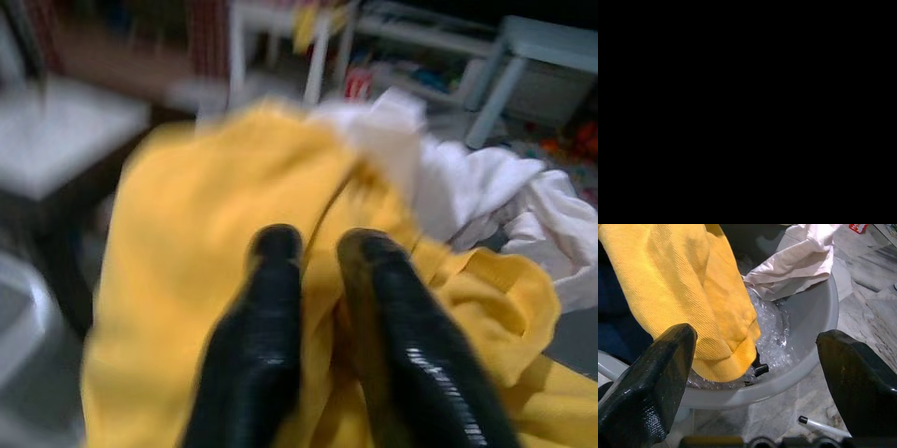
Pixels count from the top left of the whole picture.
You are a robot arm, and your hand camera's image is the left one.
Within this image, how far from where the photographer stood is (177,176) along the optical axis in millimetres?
160

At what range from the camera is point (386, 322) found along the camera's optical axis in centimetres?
6.5

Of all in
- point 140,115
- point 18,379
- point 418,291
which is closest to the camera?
point 418,291

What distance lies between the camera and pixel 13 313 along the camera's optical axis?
42.5 cm

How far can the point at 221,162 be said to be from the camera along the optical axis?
6.69 inches

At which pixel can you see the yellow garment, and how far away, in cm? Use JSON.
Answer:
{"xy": [197, 234], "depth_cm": 13.6}

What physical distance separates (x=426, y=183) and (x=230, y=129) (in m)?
0.146

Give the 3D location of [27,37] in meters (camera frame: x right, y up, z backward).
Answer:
(-0.641, 0.433, -0.881)

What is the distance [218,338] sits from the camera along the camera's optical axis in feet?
0.206

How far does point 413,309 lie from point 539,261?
0.325 m

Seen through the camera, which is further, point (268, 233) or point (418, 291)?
point (268, 233)

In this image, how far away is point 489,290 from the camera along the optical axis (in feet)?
0.663

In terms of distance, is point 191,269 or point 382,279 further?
point 191,269

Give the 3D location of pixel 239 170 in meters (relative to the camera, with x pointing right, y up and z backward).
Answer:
(-0.028, 0.024, -0.168)

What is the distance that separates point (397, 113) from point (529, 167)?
0.170m

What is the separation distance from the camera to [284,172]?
0.176 m

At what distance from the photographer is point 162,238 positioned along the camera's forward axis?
0.450 feet

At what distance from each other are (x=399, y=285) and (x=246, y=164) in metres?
0.117
